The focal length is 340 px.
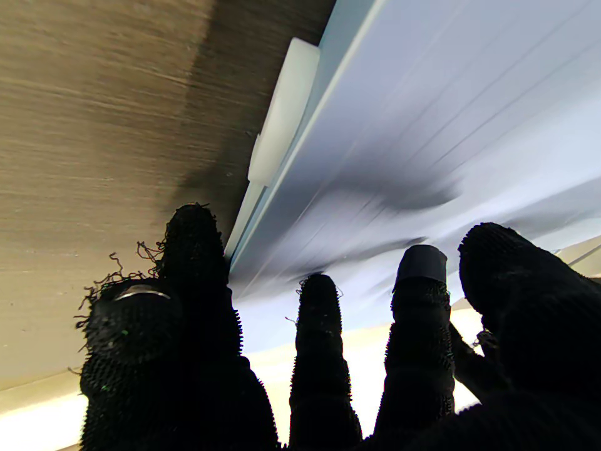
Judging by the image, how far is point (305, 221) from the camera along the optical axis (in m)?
0.098

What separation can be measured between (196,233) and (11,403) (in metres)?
0.454

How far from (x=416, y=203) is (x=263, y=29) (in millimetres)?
66

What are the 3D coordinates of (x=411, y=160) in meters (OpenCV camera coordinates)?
(0.027, -0.016, 0.083)

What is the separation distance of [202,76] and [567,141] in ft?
0.315

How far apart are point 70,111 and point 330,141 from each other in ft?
0.186

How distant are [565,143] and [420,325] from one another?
2.75 inches

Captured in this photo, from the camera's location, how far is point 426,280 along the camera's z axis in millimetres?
125

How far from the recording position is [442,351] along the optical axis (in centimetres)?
11.2

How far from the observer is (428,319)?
11.7 centimetres

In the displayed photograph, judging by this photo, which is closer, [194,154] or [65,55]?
[65,55]

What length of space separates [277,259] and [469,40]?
3.27 inches

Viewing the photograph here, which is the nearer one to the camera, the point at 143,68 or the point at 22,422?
the point at 143,68

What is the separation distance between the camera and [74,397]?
404 mm

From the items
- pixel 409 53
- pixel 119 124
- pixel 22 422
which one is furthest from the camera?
pixel 22 422

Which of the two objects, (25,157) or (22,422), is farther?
(22,422)

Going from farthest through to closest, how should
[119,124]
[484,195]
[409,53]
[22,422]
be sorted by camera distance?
1. [22,422]
2. [484,195]
3. [119,124]
4. [409,53]

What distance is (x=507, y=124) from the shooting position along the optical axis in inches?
3.05

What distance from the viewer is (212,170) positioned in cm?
10.4

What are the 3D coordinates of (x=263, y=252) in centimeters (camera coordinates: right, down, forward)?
(-1.2, 0.9, 11.0)

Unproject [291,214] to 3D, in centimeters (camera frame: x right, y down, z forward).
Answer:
(-0.2, -0.3, 9.3)

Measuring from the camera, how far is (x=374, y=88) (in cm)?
6.1

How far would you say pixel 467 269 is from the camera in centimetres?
7.8
